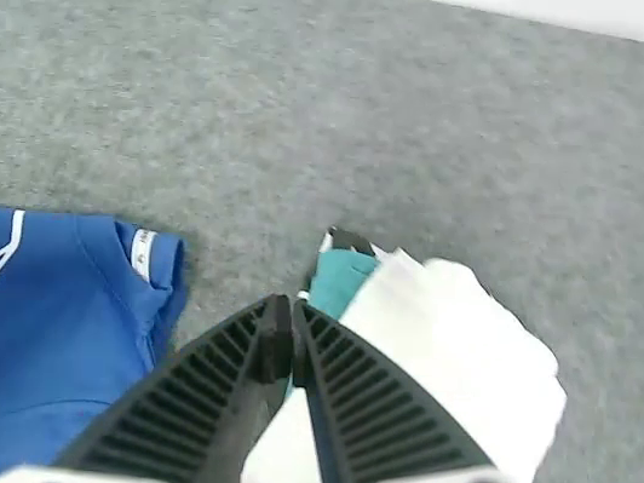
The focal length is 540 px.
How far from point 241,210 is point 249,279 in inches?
1.92

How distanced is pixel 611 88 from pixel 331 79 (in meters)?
0.267

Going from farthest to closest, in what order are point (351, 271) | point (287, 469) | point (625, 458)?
point (625, 458), point (351, 271), point (287, 469)

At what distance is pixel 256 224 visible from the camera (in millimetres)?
375

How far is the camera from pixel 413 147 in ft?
1.396

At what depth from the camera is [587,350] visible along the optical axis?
1.354 ft

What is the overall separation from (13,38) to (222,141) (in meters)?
0.154

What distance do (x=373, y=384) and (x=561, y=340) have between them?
1.160ft

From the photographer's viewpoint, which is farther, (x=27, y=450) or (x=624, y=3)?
(x=624, y=3)

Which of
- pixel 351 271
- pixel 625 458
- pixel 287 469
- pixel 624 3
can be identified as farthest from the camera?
pixel 624 3

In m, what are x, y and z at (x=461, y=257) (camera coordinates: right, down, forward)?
(0.105, 0.012, 0.409)

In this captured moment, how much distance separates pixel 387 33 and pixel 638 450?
0.372m

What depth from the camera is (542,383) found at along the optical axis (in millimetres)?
329

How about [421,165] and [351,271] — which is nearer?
[351,271]

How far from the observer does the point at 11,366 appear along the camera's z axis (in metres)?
0.314

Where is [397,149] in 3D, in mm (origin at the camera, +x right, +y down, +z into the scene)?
(59, -72, 421)

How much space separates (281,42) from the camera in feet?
1.380

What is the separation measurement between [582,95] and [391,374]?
465mm

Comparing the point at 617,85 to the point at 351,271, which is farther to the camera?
the point at 617,85

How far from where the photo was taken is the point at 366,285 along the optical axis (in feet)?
1.057

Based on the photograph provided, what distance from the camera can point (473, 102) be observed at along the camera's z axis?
45.1cm

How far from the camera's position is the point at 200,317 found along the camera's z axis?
0.349m

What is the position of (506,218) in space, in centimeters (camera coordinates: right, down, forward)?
(14.5, -1.8, 42.8)
